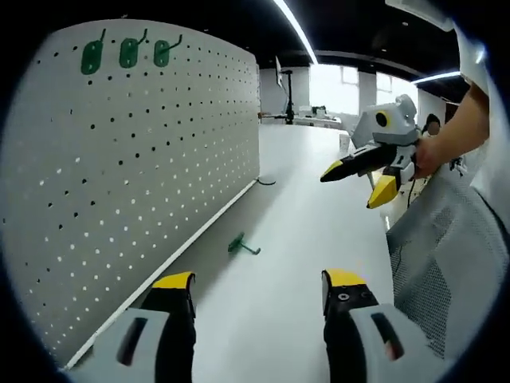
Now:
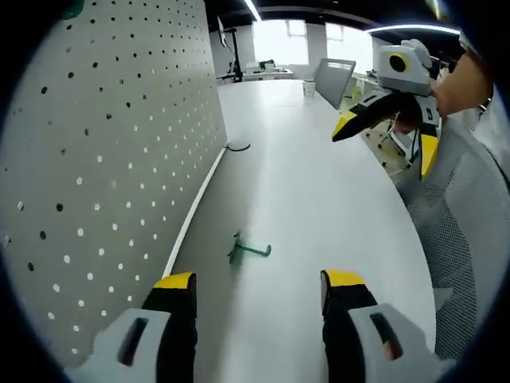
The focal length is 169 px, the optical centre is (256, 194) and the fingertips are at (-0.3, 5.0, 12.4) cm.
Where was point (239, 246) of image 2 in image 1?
[240, 243]
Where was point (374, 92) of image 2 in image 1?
[367, 145]
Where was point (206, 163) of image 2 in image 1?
[232, 191]
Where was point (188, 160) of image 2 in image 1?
[217, 185]
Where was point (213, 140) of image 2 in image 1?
[246, 172]
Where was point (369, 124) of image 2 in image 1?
[355, 172]
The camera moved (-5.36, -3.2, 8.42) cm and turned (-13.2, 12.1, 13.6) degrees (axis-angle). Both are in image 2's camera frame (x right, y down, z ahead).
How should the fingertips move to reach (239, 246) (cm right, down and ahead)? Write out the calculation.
Same point in image 1: (240, 243)
Lens distortion: small
Corrected for the turn = (240, 243) rotated by (13.2, -12.1, -13.6) degrees = (212, 211)
Shift in y = 211 - 246 = -35 px
Pixels from centre = 211 - 194 = 17 px
Depth = (focal length · move down - pixels from centre · move ahead) / shift = (169 · (-3.2) - 17 · 8.42) / (-35) = (-540.8 - 143.14) / (-35) = -683.94 / (-35) = 19.5 cm
Right of the camera ≈ -2.1 cm
Down from the camera ≈ 6.2 cm
From the fingertips = (right, down, depth) - fingertips = (-2.1, 6.2, 19.5) - (-0.3, 5.0, 12.4) = (-1.8, 1.2, 7.1) cm
Between the fingers? no
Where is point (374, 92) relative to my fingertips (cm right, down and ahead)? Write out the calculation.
Same point in image 1: (367, 145)
Lens distortion: too large to triangulate
Depth ≈ 16.2 cm
Right of the camera ≈ 16.8 cm
Down from the camera ≈ -14.6 cm
From the fingertips = (right, down, depth) - fingertips = (16.8, -14.6, 16.2) - (-0.3, 5.0, 12.4) = (17.1, -19.6, 3.8) cm
Between the fingers? no
